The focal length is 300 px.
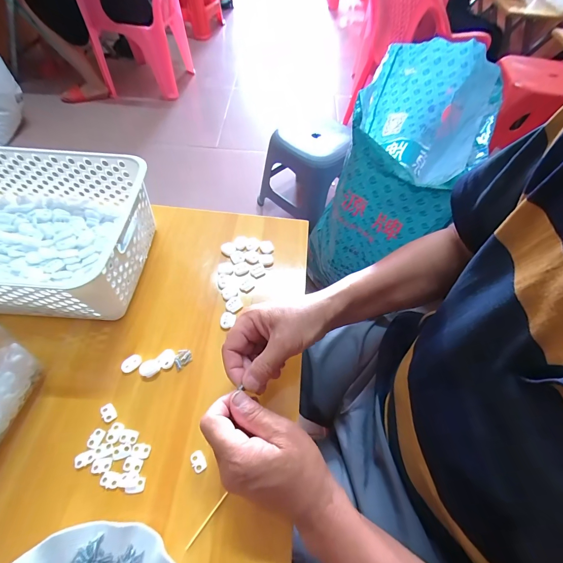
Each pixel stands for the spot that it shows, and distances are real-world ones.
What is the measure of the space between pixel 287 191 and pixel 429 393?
1.13 m

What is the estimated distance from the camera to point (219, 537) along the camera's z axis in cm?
28.6

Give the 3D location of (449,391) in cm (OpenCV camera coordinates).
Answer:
(16.1, 10.5, 28.4)

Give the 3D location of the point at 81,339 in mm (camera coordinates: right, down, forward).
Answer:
(-254, 73, 376)

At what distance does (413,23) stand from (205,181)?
104.6 cm

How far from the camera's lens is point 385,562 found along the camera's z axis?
22.7 cm

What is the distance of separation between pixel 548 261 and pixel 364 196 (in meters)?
0.33

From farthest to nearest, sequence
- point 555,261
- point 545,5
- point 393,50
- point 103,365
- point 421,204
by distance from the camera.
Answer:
point 545,5, point 393,50, point 421,204, point 103,365, point 555,261

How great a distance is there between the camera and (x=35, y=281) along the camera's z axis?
356 mm

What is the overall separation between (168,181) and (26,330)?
1254 millimetres

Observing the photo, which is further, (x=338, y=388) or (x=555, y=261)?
(x=338, y=388)

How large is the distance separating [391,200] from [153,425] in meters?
0.46

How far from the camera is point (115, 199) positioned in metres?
0.44

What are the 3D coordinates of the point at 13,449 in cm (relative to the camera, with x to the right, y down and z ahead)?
(-28.6, 17.9, 31.6)

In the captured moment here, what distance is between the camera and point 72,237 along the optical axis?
1.303 feet

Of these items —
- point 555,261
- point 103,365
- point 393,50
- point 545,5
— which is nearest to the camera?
point 555,261

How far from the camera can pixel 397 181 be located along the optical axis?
1.482ft

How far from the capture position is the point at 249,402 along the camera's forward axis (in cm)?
27.8

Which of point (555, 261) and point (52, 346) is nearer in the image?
point (555, 261)

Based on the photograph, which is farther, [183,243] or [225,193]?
[225,193]

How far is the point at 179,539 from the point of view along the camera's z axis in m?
0.28

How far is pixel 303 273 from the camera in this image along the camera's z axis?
443 millimetres

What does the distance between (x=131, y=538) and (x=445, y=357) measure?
0.34 metres
